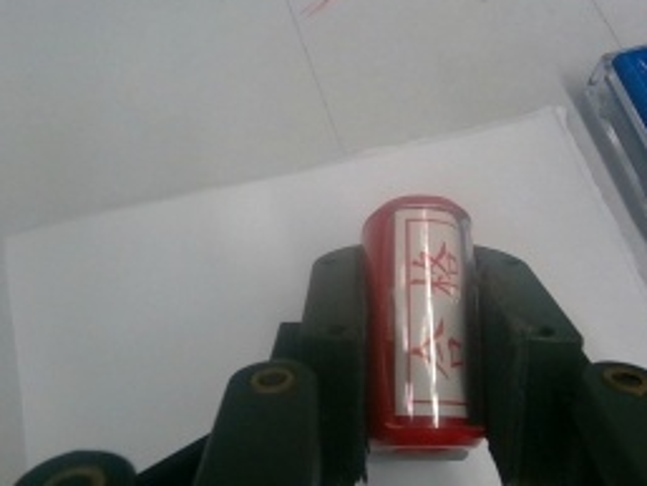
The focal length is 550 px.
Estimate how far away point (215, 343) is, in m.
0.131
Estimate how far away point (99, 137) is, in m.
0.152
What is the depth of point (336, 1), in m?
0.169
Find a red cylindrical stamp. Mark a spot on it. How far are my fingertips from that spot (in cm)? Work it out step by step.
Where the fingertips would meet: at (410, 295), depth ≈ 11.2 cm
Red cylindrical stamp: at (416, 230), depth ≈ 9.2 cm
Forward = object depth − fingertip depth = 9.2 − 11.2 = -2.0 cm
Right of the fingertips ≈ 0.0 cm
Down from the fingertips ≈ -1.2 cm
Straight-line distance = √(forward² + right² + down²) = √((-2.0)² + 0.0² + (-1.2)²) = 2.3 cm
